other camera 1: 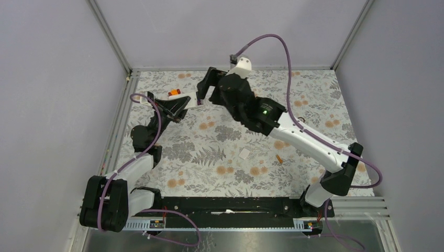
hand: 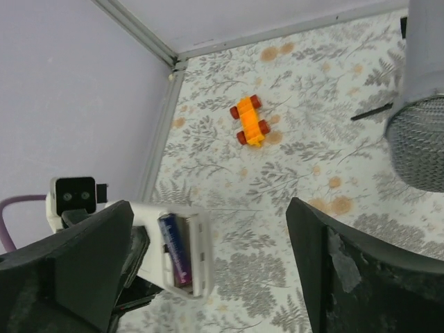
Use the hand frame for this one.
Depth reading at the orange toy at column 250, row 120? around 23.3 inches
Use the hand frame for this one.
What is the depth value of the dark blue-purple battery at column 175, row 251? around 7.0 inches
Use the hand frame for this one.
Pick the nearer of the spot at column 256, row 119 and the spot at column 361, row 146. the spot at column 361, row 146
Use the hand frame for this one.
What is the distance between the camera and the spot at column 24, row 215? around 22.0 inches
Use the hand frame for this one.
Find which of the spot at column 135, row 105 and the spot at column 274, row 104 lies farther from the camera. the spot at column 135, row 105
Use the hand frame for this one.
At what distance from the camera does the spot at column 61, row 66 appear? around 23.9 inches
